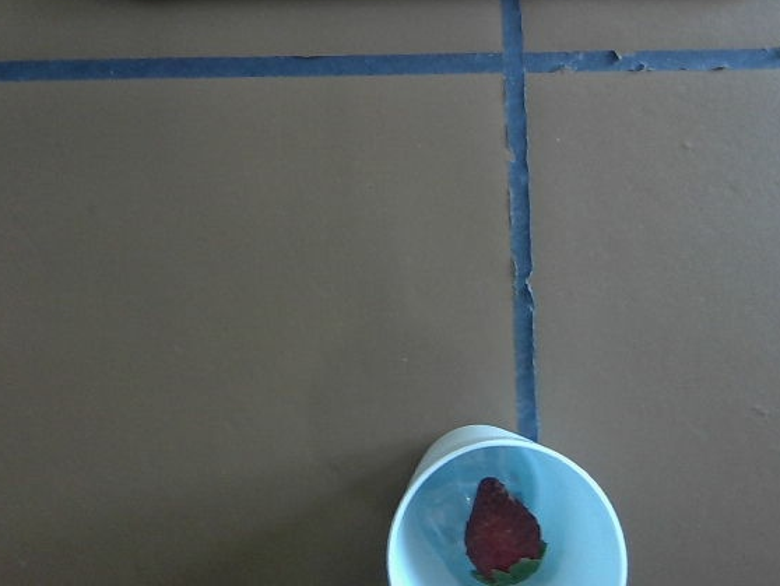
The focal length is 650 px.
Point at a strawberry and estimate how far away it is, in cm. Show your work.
Location: (503, 544)
Endpoints: (467, 524), (546, 547)
Apparent size = √((546 - 467)² + (547 - 524)²) = 82 px
True size ≈ 3.3 cm
Depth = focal length × true size / apparent size = 650 × 3.3 / 82 = 26.2 cm
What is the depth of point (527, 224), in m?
0.302
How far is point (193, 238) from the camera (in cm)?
30.1
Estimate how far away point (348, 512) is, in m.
0.292
